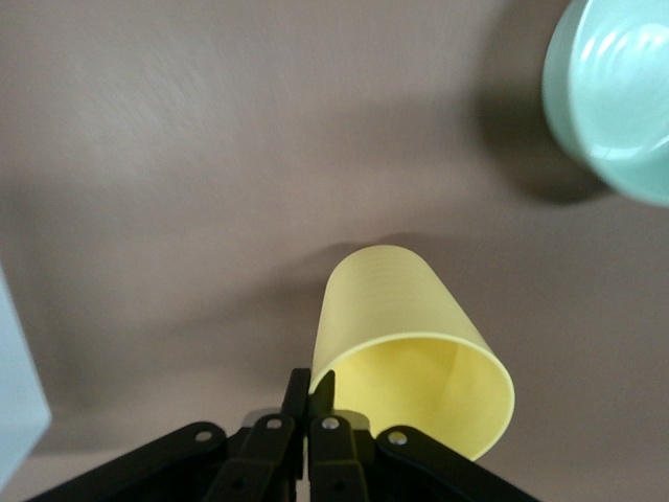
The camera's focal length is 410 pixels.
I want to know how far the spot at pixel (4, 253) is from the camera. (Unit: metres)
0.216 m

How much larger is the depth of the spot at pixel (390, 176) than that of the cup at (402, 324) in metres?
0.075 m

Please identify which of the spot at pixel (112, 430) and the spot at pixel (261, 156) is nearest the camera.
the spot at pixel (261, 156)

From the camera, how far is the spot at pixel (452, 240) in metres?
0.223 m

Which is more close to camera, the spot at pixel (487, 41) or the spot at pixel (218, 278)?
the spot at pixel (487, 41)

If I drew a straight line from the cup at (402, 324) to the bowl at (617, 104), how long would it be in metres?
0.168 m

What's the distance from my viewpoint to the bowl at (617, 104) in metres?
0.202 m

